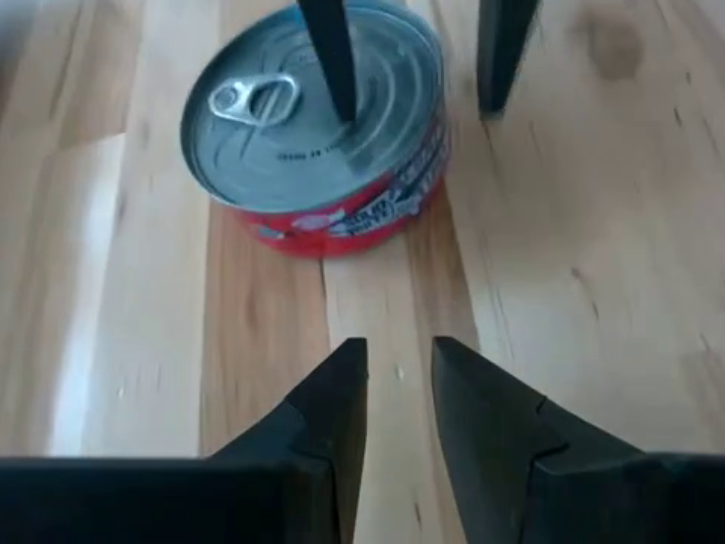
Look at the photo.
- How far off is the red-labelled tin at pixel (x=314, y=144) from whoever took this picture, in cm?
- ~13.8 cm
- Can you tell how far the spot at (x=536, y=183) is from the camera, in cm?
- ~15.5 cm
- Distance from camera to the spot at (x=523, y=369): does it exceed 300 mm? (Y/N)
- N
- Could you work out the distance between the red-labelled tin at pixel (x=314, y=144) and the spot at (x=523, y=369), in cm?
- ~8.4 cm
